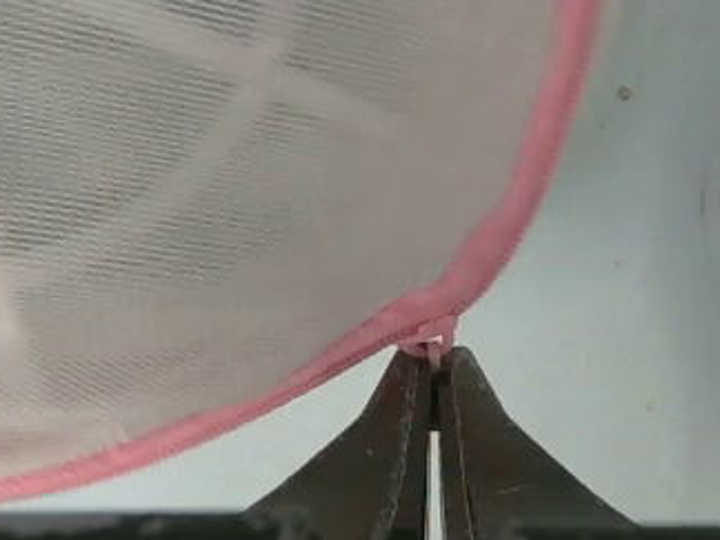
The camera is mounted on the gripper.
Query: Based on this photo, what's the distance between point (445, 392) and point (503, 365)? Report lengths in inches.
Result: 6
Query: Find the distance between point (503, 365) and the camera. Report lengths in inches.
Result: 10
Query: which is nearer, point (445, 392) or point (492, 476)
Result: point (492, 476)
